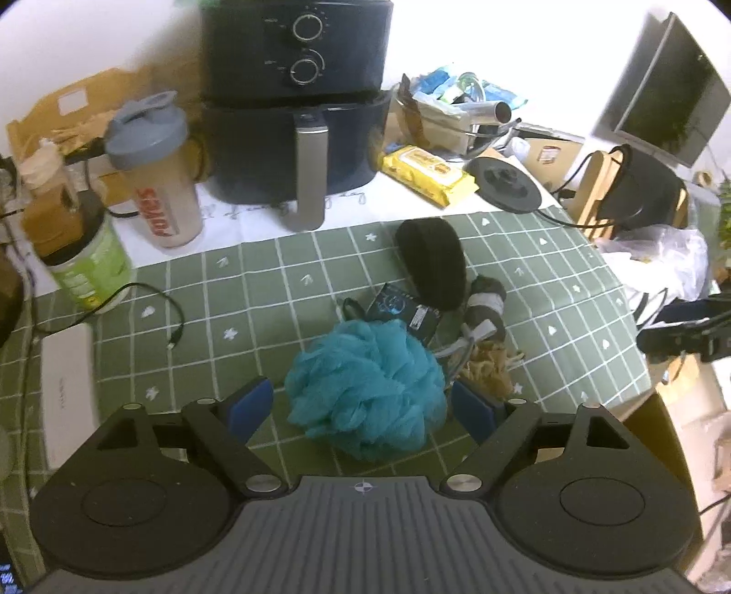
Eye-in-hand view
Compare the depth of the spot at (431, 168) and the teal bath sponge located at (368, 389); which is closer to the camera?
The teal bath sponge located at (368, 389)
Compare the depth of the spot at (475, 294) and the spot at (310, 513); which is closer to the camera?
The spot at (310, 513)
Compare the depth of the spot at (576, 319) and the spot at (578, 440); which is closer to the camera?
The spot at (578, 440)
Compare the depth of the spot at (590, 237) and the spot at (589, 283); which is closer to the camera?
The spot at (589, 283)
